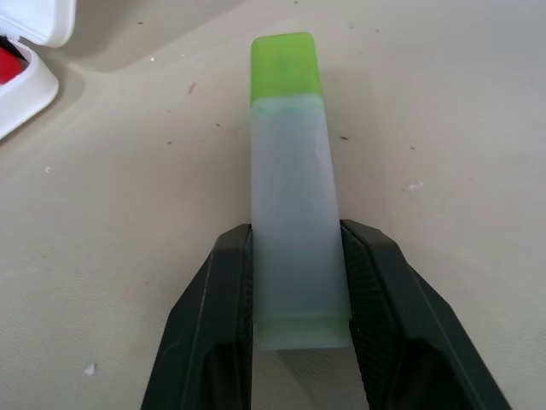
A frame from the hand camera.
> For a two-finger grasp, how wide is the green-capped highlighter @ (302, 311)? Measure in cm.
2.2 cm
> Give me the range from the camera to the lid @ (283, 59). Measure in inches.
4.2 in
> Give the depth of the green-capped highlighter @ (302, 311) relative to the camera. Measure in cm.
7.7 cm
